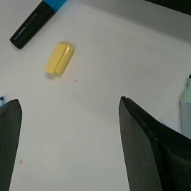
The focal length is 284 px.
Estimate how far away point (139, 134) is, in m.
0.101
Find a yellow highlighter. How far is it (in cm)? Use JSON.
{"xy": [59, 58], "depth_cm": 34.8}
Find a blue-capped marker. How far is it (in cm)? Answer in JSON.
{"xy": [38, 26], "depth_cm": 38.8}
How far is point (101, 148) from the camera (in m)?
0.305
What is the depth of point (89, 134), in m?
0.316
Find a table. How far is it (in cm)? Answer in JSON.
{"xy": [99, 182], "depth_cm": 29.3}
